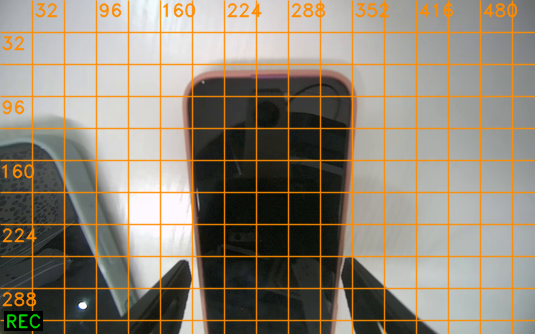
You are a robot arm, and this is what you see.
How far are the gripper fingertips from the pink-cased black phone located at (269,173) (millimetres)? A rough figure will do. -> 47
